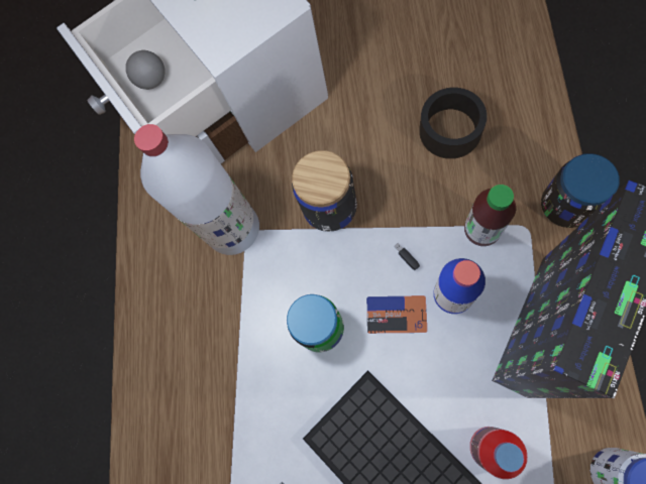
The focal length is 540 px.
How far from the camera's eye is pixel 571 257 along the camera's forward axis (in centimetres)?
59.3

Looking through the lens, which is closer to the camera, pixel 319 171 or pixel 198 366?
pixel 319 171

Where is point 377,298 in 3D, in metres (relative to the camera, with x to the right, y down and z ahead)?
(0.079, 0.084, 0.793)

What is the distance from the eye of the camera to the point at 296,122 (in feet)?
2.928

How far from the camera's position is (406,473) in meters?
0.709

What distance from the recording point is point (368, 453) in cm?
72.1

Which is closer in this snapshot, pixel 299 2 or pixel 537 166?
pixel 299 2

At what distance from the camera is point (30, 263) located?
1.594 m

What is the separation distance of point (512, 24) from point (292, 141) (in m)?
0.414

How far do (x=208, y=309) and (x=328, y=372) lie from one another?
20.7cm

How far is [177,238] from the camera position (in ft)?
2.822

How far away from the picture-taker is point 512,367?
0.644m

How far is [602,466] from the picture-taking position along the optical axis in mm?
663

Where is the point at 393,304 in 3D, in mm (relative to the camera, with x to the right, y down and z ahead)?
(102, 91, 789)

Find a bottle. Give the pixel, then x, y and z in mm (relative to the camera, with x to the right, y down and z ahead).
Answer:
(196,190), at (-144, -59, 613)

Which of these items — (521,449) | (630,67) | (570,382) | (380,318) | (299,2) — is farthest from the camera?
(630,67)

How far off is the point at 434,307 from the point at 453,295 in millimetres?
106

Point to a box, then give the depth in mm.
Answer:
(582,308), 474 mm

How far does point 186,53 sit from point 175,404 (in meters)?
0.522
